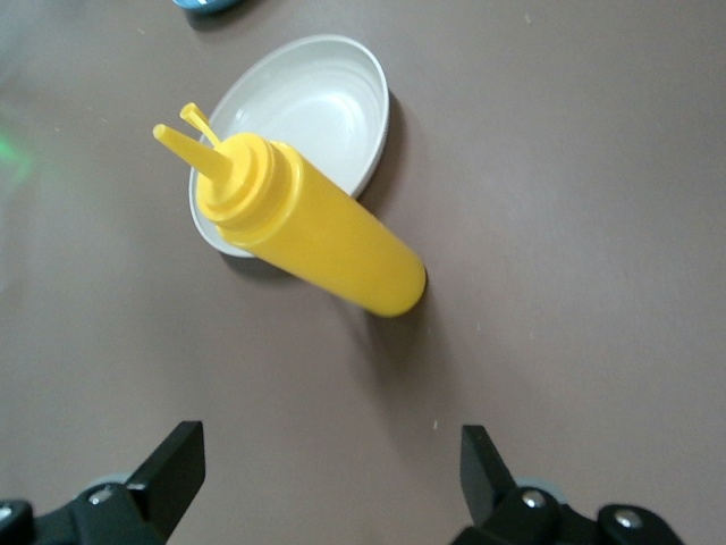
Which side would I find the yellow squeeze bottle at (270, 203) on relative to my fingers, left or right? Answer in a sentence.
The lateral correction needed for the yellow squeeze bottle at (270, 203) is to the left.
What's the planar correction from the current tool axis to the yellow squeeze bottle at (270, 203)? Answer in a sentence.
The alignment correction needed for the yellow squeeze bottle at (270, 203) in the end effector's frame is 2.4 cm to the left and 8.5 cm up.
